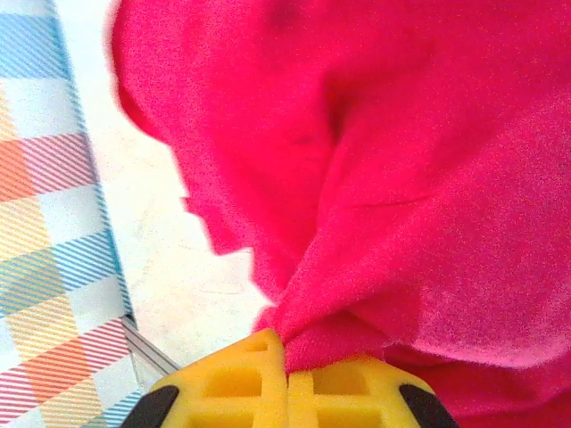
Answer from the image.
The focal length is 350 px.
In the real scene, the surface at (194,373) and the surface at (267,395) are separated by 16 millimeters, point to point.
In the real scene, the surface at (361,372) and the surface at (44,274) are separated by 645 millimeters, point to point.
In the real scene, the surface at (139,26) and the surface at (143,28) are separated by 5 millimeters, point to point.
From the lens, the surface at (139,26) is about 268 millimeters away.
